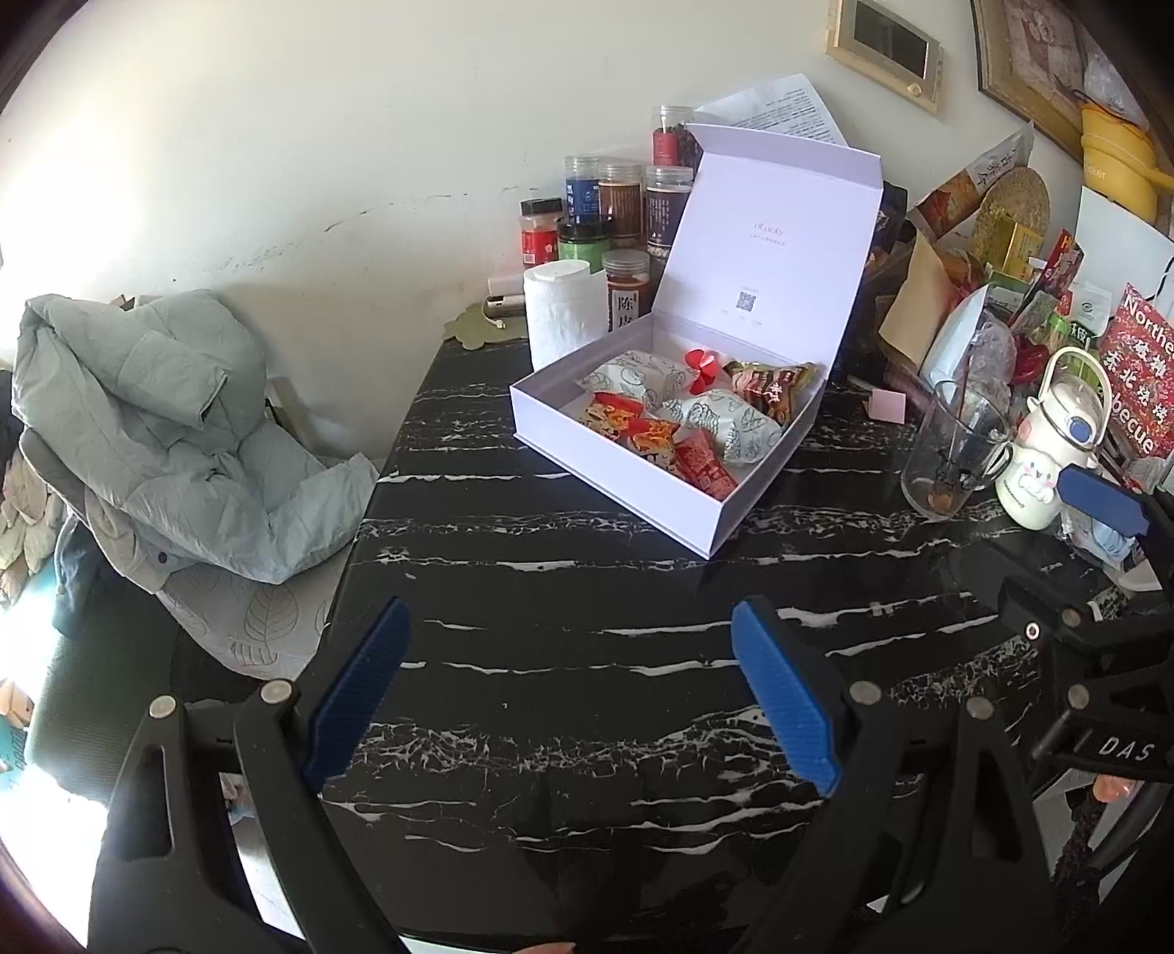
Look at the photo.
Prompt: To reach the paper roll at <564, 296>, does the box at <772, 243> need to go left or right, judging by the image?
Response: left

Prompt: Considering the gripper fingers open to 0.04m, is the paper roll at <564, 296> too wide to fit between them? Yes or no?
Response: yes

